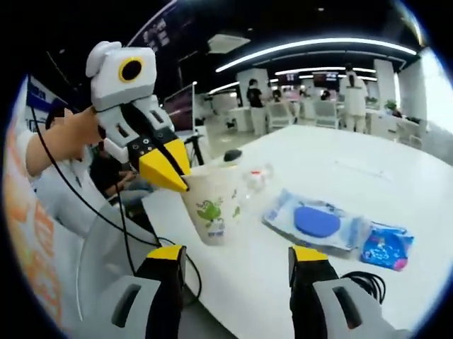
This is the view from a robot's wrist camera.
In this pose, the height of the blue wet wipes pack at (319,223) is three centimetres.
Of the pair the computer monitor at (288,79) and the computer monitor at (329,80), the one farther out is the computer monitor at (288,79).
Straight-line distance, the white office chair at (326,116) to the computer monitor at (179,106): two hundred fifty-three centimetres.
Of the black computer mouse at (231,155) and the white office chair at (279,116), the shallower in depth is the black computer mouse.
